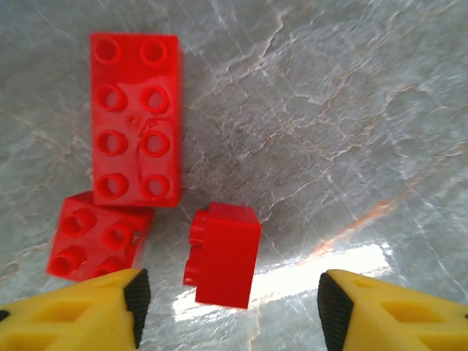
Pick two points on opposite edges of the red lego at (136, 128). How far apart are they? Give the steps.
Physical size ≈ 6.2 cm
Edges: (136, 34), (136, 205)
Apparent size = 205 − 34 = 171 px
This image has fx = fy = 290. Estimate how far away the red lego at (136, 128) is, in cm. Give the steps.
Distance = focal length × physical size ÷ apparent size = 290 × 6.2 ÷ 171 = 10.5 cm
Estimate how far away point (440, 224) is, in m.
0.13
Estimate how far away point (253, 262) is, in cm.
10.0
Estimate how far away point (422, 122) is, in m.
0.13
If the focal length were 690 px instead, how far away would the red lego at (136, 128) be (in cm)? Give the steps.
Distance = focal length × physical size ÷ apparent size = 690 × 6.2 ÷ 171 = 25.0 cm
